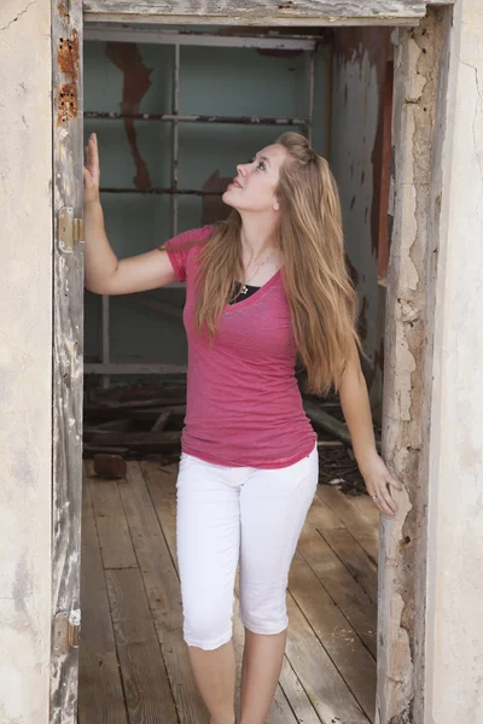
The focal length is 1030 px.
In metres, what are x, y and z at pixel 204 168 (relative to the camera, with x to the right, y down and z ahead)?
(-0.34, -1.80, 9.53)

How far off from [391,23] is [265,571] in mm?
1587

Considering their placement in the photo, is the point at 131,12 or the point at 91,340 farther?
the point at 91,340

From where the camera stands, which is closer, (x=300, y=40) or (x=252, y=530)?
(x=252, y=530)

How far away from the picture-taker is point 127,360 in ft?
31.4

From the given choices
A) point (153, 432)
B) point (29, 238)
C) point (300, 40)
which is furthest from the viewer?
point (300, 40)

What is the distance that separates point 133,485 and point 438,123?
3967mm

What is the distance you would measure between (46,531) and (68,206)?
35.1 inches

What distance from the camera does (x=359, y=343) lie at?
3.00 m

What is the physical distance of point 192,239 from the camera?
10.2 feet

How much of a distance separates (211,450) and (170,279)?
1.82 feet

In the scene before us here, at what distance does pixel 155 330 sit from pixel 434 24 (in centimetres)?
693

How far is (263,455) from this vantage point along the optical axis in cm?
293

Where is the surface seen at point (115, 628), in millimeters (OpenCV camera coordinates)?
(-520, 1097, 4234)

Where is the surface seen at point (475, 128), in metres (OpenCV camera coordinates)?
(0.65, -0.65, 2.84)

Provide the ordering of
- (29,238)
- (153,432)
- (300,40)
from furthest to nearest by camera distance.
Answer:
(300,40)
(153,432)
(29,238)

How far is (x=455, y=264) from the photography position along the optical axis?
9.52 ft

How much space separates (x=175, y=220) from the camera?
9.18 metres

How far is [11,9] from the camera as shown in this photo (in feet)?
8.57

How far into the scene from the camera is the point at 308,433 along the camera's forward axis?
121 inches

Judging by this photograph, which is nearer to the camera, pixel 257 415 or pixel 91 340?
pixel 257 415

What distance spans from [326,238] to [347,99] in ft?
20.6

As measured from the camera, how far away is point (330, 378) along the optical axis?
3.01 meters
